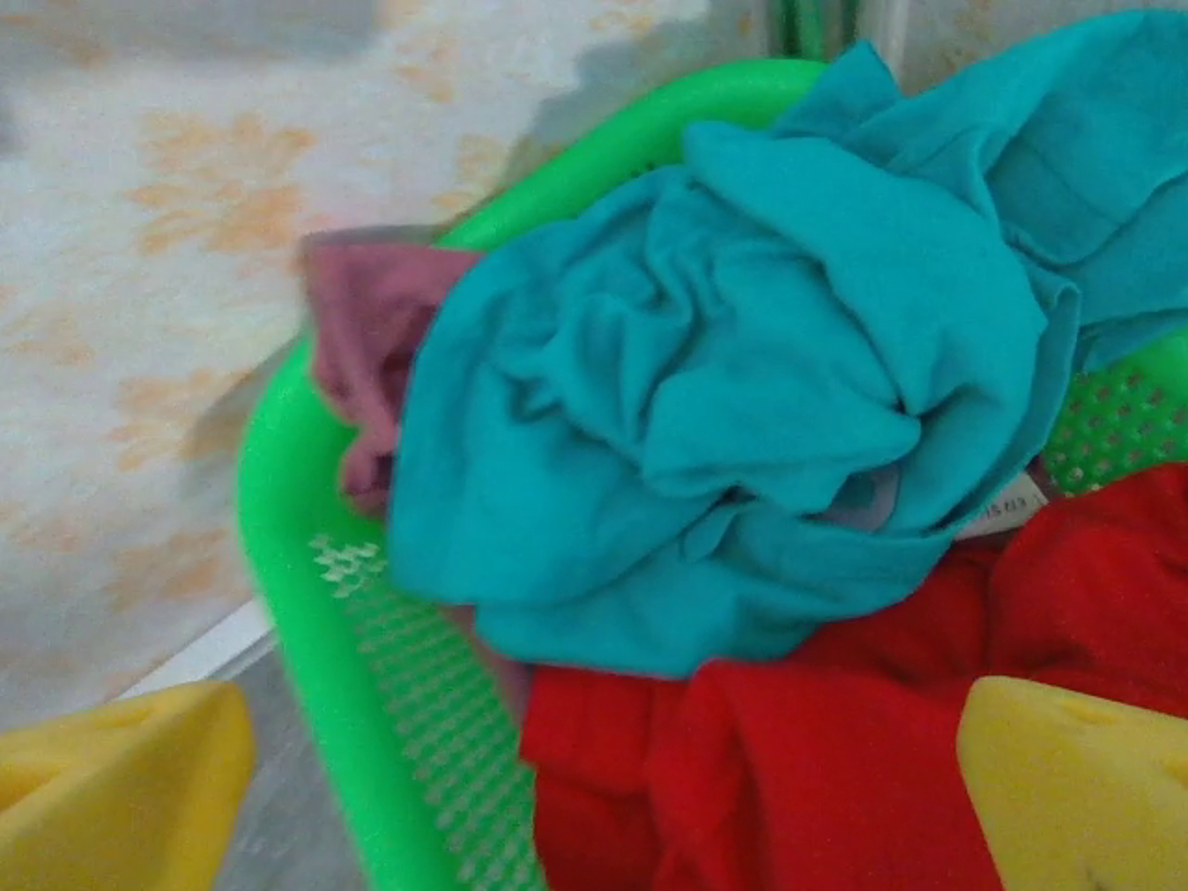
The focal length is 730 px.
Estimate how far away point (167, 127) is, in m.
0.19
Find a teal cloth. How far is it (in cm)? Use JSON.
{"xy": [867, 286], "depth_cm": 18.0}
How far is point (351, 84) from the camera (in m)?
0.21
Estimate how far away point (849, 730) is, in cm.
18.3
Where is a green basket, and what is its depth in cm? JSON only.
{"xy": [414, 734], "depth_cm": 21.9}
